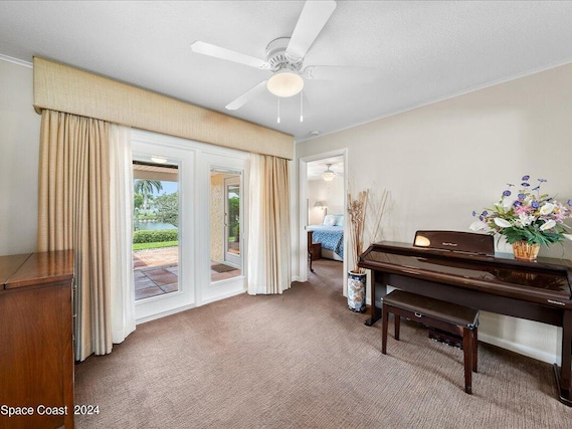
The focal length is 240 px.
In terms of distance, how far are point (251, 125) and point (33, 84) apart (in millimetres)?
2149

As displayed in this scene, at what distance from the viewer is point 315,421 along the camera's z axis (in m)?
1.46

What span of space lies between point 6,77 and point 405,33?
3.07 m

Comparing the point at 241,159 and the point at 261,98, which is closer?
the point at 261,98

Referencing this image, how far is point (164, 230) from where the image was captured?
2.89m

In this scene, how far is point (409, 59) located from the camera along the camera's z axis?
1.94m

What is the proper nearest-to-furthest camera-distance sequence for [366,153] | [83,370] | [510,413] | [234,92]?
[510,413], [83,370], [234,92], [366,153]

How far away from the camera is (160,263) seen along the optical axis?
2.93 meters

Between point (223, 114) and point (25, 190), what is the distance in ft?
6.77

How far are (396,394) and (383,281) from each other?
1261mm

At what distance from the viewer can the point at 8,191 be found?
1876 millimetres

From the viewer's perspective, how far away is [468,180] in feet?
8.05

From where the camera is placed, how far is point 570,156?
1966 mm

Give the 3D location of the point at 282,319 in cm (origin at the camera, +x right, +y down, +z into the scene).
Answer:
(-4, 123, 278)

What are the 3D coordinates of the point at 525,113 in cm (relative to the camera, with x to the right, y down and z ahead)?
(211, -90, 215)

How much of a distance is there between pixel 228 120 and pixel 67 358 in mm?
2744

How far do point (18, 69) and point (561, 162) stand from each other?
4.51 meters

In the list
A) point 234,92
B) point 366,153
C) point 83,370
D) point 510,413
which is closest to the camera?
point 510,413

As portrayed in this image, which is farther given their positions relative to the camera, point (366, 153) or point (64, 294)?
point (366, 153)

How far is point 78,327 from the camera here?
1980mm

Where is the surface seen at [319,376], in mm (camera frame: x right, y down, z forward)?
(254, 1257, 1857)

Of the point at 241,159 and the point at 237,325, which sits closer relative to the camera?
the point at 237,325

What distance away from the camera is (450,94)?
8.34ft
